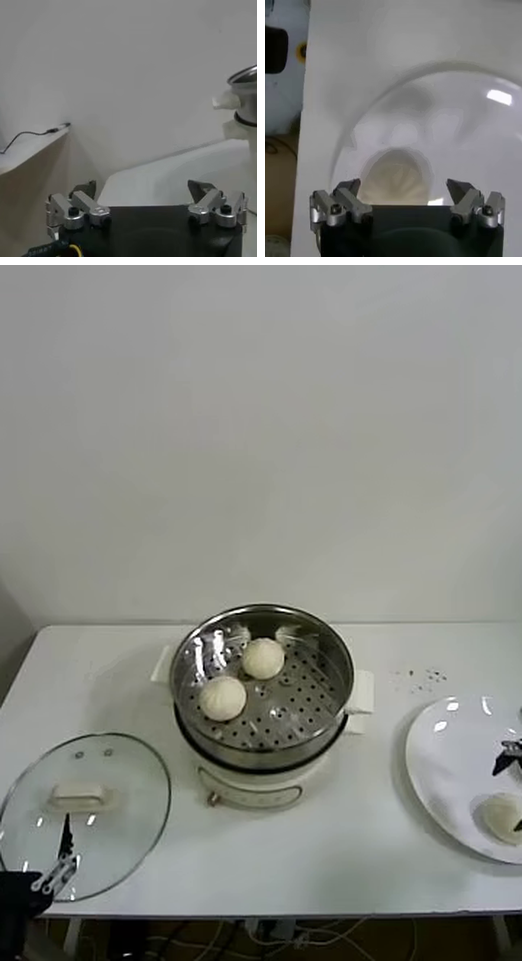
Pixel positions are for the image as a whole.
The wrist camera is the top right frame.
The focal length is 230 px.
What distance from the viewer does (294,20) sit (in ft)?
2.711

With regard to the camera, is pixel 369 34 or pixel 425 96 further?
pixel 369 34

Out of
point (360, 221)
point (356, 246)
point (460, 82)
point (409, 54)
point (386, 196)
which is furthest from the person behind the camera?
point (409, 54)

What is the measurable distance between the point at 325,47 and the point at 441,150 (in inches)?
8.28

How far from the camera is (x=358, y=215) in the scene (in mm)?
146

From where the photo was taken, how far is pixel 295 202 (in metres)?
0.294

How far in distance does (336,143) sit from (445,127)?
145 millimetres

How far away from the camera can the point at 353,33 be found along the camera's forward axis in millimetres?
317

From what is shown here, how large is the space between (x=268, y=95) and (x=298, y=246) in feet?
2.171

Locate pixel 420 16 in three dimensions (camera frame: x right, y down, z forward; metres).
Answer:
(0.038, -0.157, 0.320)

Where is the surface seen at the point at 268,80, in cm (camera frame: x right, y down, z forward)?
(-43.6, -16.7, 79.6)

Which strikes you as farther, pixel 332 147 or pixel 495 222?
pixel 332 147

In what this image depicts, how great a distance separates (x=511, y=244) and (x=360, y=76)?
294 mm

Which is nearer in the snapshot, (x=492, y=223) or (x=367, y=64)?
(x=492, y=223)

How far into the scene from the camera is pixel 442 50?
1.034 ft

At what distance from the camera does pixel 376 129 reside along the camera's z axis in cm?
28.4

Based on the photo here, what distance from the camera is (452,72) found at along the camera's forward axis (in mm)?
284

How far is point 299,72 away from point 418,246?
0.812 m

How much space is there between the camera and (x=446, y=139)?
0.297 meters

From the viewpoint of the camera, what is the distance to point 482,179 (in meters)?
0.295

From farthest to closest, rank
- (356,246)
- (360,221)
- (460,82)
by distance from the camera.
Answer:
(460,82) > (360,221) > (356,246)

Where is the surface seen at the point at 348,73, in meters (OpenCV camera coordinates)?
(-0.061, -0.075, 0.311)

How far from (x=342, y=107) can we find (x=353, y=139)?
0.183ft
